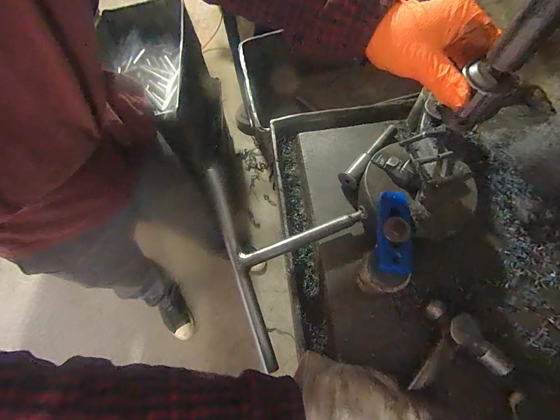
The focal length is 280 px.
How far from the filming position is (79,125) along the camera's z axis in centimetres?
32.5

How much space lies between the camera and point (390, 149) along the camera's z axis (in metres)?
0.439

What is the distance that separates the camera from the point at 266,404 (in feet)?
0.916

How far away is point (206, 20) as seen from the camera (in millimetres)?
2057

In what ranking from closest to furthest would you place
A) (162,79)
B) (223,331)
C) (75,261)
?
(75,261)
(162,79)
(223,331)

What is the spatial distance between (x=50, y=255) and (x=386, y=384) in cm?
63.8

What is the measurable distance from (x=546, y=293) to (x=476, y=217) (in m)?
0.142

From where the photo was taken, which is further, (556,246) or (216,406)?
(556,246)

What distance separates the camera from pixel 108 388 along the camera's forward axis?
230 millimetres

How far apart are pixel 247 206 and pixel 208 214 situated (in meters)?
0.448

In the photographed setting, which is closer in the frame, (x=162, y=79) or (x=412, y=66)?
(x=412, y=66)

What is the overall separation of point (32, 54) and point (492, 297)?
60.4 centimetres

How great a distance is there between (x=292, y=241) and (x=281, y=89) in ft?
1.973

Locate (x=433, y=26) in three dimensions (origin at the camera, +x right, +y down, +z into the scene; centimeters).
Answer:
(14.5, -17.3, 26.4)

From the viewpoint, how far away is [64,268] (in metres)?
0.587

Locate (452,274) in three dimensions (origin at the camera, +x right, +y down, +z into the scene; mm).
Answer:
(273, 101, 443)

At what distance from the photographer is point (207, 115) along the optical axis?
4.240 ft

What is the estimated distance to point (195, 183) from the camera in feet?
3.190

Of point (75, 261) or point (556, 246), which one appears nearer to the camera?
point (556, 246)

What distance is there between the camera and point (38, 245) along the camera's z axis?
0.508 m

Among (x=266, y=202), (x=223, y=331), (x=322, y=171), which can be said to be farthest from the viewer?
(x=266, y=202)

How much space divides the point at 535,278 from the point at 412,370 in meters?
0.244

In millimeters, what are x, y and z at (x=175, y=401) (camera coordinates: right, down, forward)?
(-93, 171, 250)
